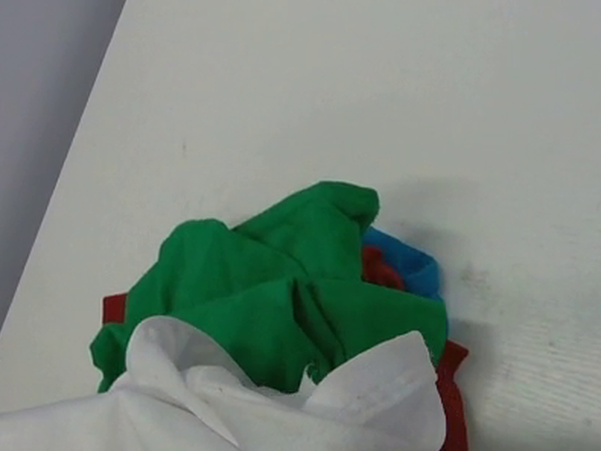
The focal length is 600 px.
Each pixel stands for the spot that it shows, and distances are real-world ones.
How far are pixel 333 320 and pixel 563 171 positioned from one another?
0.143 meters

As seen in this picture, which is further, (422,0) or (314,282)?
(422,0)

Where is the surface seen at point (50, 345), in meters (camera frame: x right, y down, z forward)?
(-0.214, 0.102, 0.517)

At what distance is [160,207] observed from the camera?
0.481 metres

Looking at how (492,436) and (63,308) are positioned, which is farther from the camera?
(63,308)

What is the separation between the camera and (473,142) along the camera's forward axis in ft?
1.115

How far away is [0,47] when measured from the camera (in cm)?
63.9

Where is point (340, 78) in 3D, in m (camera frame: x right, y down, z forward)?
(0.027, -0.101, 0.409)

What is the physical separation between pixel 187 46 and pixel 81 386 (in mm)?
297

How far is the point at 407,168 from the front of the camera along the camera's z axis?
361 millimetres

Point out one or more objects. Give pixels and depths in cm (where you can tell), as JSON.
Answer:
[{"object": "red shirt", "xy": [454, 433]}, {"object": "blue shirt", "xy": [403, 264], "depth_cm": 34.3}, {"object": "green shirt", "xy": [268, 282]}]

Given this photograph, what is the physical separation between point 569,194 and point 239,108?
9.94 inches

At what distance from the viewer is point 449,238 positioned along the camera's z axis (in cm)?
33.4

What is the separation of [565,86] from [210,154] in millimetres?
258

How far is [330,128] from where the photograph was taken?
0.402 metres

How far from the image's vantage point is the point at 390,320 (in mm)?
288

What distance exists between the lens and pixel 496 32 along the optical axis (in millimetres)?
350

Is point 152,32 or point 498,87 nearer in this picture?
point 498,87
